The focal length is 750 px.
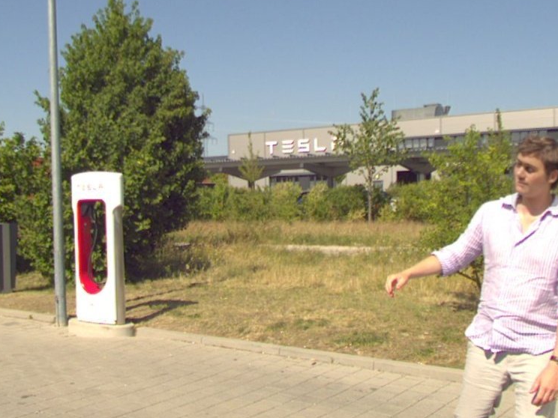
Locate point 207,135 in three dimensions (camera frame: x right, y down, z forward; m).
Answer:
(-1.68, -1.64, 17.08)

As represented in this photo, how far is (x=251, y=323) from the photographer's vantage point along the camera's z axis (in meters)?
8.12

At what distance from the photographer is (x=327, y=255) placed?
1570 centimetres

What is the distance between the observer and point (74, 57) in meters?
15.5

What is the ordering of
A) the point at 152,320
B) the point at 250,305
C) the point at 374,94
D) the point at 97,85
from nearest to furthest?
the point at 152,320
the point at 250,305
the point at 97,85
the point at 374,94

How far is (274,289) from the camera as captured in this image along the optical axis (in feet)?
35.9

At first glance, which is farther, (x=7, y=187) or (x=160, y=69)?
(x=160, y=69)

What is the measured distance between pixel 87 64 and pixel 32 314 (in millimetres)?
7116

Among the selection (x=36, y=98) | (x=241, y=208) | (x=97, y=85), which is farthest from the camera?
(x=241, y=208)

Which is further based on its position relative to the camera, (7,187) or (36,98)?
(36,98)

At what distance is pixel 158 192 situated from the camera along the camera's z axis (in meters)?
12.5

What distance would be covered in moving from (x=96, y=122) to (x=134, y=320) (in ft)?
23.7

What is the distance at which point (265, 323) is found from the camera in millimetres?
8128

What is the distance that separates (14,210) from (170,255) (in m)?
3.20

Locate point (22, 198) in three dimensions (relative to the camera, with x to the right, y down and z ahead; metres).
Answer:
(-4.53, -0.19, 12.75)

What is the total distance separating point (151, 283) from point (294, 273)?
2324 millimetres

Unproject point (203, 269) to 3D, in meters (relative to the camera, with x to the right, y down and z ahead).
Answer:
(-1.33, 1.02, 12.89)

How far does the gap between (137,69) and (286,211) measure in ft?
57.2

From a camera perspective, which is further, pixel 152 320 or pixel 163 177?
pixel 163 177

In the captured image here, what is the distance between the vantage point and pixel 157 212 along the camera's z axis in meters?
12.5

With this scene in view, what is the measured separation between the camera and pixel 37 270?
1478cm

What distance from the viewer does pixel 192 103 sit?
16.4 m

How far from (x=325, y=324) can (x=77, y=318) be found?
3.12m
